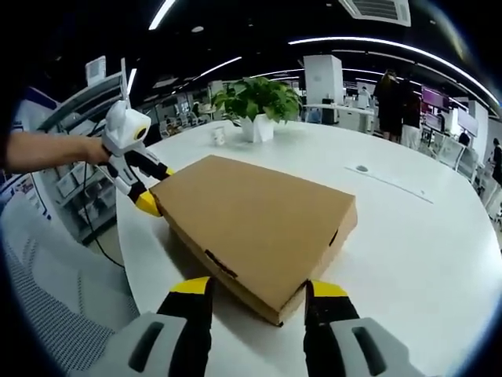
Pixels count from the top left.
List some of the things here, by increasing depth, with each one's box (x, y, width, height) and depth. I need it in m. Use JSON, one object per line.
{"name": "green potted plant", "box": [212, 77, 89, 65], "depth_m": 0.561}
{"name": "white paper cup", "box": [212, 126, 13, 20], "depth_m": 0.716}

